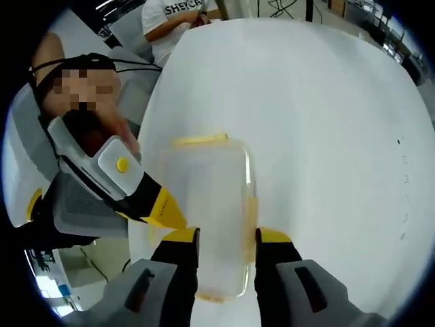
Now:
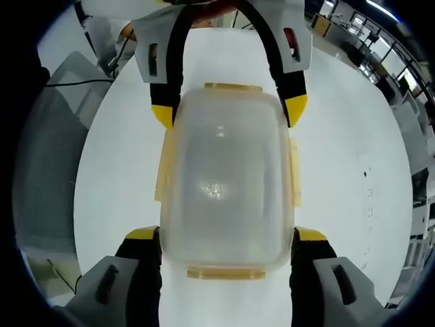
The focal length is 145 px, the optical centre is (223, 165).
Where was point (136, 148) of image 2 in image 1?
[206, 118]
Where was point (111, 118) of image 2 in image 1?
[172, 97]
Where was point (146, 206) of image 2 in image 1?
[221, 165]
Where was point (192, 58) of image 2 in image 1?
[238, 45]
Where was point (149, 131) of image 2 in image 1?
[216, 103]
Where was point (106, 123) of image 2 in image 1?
[166, 102]
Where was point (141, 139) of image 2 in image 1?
[209, 110]
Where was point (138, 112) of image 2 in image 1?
[201, 89]
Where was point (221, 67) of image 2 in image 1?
[267, 51]
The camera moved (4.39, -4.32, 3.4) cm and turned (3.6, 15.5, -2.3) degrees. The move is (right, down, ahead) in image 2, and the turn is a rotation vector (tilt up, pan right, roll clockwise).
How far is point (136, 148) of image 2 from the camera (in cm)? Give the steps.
In image 1: (206, 118)
Lens distortion: too large to triangulate
Depth by eye ≈ 19.1 cm
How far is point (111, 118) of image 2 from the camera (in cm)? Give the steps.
In image 1: (172, 97)
Lens distortion: too large to triangulate
Depth by eye ≈ 20.9 cm
